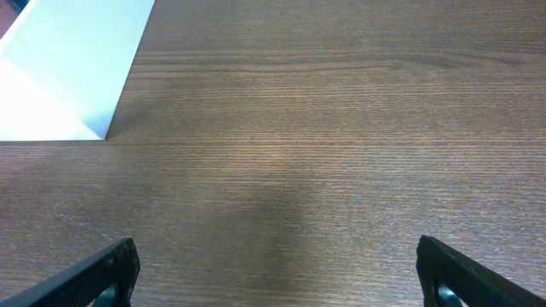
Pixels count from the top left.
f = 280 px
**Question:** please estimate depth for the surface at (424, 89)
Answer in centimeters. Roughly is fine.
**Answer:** 22 cm.

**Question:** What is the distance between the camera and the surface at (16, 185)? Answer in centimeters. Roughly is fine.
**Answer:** 21 cm.

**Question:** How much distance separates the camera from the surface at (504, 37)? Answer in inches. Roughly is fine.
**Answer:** 9 in.

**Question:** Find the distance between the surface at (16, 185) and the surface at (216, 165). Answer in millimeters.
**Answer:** 157 mm.

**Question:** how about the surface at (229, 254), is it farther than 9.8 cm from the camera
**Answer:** Yes.

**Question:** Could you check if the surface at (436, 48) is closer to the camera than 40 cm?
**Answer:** Yes.

